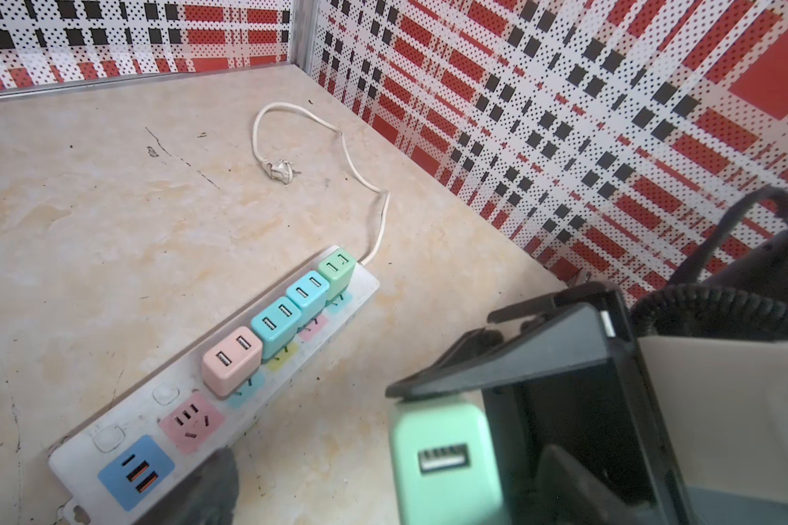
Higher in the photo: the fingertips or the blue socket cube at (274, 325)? The blue socket cube at (274, 325) is higher in the photo.
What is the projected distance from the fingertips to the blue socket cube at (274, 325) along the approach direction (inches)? I'd say 6.9in.
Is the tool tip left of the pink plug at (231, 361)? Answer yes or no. No.
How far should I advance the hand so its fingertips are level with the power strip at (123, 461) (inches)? About 3.7in, forward only.
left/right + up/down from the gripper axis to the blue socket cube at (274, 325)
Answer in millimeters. Go 93mm left and 77mm down.
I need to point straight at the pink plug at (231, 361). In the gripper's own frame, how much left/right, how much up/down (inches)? Move the gripper 4.6in left and 3.3in down.
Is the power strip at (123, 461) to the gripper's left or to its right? The answer is left.
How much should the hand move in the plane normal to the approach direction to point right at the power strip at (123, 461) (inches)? Go 7.3in left and 5.1in down.
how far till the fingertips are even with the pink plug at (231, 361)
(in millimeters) That'd be 140mm.
